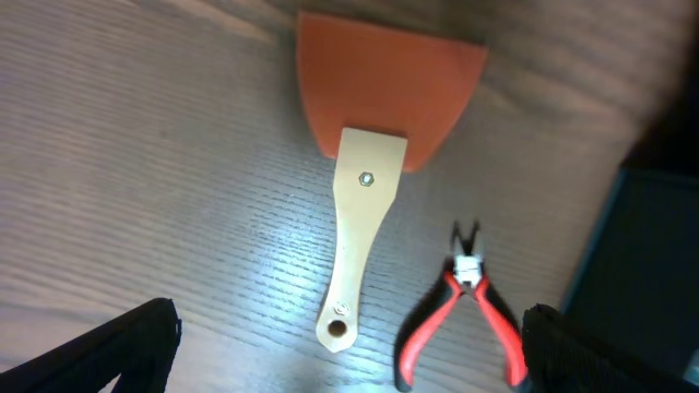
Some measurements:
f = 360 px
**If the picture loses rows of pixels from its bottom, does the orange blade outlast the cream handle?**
yes

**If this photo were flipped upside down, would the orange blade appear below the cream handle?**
yes

